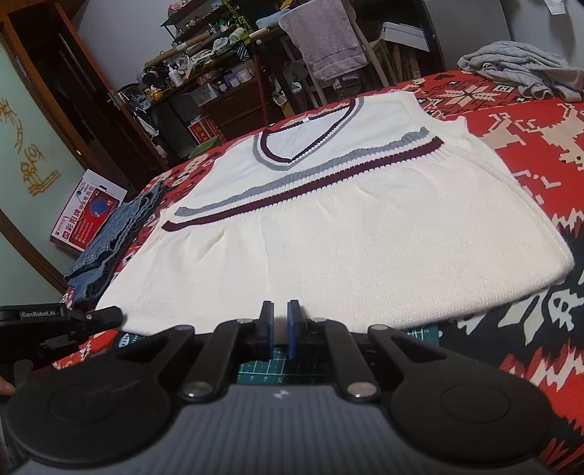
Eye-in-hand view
How much more remote from the camera is the surface at (82, 102) than the surface at (417, 175)? I need it in metres. Answer in JSON.
Answer: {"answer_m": 1.84}
What distance separates the surface at (303, 89) from the camera? I need it in metres. Answer in JSON.
Answer: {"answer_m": 1.67}
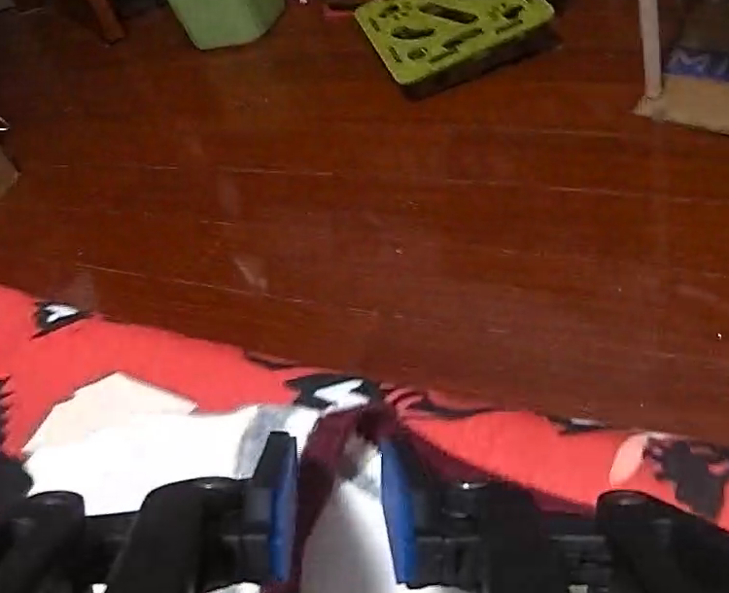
How much more remote from the camera is the surface at (156, 436) than the surface at (89, 537)? I need it in metres. Answer in JSON.
Answer: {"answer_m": 0.12}
What distance separates the surface at (711, 140) from the camera? I need it in metres. Answer in JSON.
Answer: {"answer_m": 0.92}
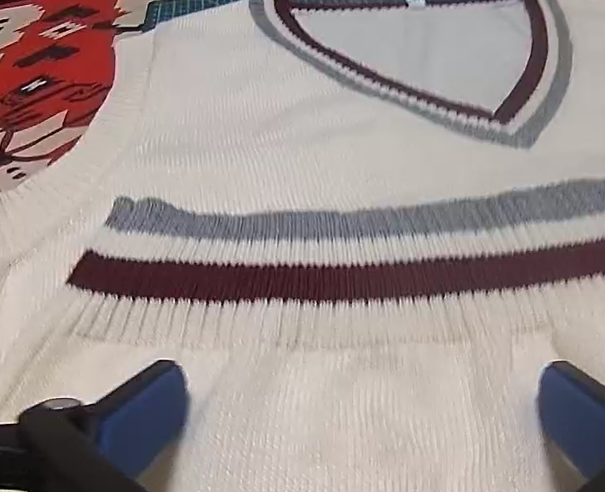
How much more remote from the camera is the surface at (118, 176) than the surface at (198, 377)? I need it in metres. Answer in JSON.
Answer: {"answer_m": 0.06}
What distance separates the surface at (391, 435) from the camera? I need it in metres. Answer in JSON.
Answer: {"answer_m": 0.15}
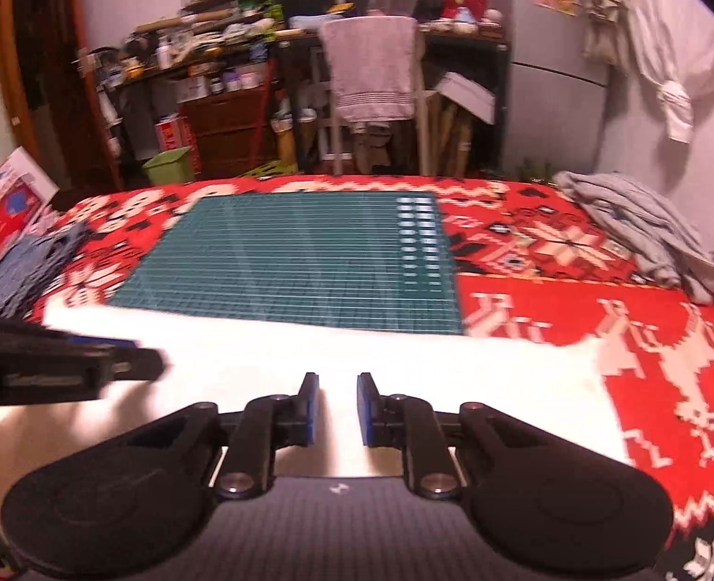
What distance separates the surface at (611, 159) from the camera? I need it in metres. Answer in JSON.
Answer: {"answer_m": 1.23}
